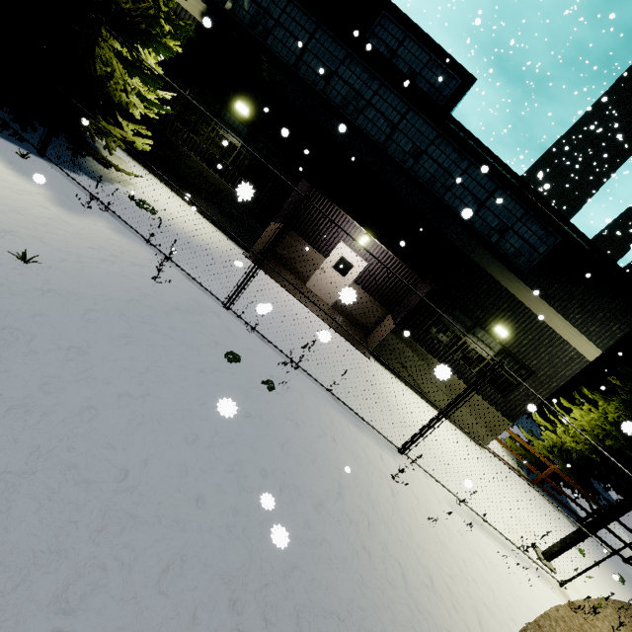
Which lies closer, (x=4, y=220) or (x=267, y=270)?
(x=4, y=220)

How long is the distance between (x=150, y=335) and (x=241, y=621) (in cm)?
372

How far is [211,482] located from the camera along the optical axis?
3650 millimetres

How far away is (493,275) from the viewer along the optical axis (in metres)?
11.0

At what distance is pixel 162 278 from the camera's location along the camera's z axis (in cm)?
645

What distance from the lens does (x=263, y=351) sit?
22.7 ft

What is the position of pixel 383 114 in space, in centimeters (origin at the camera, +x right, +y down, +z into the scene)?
(223, -666, 1042)

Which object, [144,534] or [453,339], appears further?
[453,339]

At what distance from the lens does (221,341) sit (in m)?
6.12

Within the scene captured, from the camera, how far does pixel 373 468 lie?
6188 millimetres

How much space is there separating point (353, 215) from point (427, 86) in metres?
6.87

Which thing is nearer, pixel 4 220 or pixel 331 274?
pixel 4 220

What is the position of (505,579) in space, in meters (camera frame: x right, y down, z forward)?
(3.74, 5.20, 6.24)

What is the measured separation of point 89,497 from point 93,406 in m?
0.98

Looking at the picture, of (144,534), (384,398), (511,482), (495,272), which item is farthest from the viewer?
(511,482)

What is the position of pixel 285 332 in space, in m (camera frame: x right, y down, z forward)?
(-0.82, 0.44, 8.57)

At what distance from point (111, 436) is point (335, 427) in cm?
415

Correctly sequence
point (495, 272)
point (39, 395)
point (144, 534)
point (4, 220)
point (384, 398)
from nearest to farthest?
point (144, 534) → point (39, 395) → point (4, 220) → point (384, 398) → point (495, 272)

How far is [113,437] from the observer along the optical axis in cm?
331

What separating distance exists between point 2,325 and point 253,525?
3.54 m

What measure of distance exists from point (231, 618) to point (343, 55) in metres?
13.4

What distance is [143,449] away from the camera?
342 cm

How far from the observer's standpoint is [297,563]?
11.8 ft
